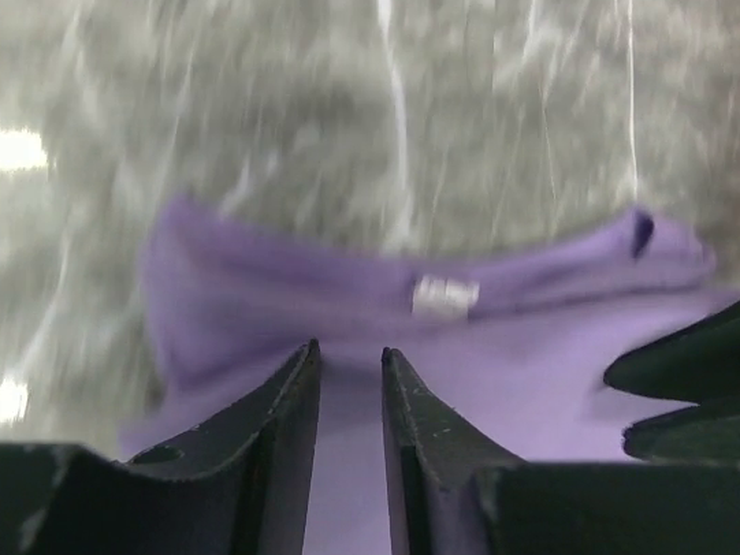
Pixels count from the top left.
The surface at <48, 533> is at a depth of 3.4 centimetres.
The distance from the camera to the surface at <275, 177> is 16.7 centimetres.
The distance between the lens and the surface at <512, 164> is 20.2 centimetres.
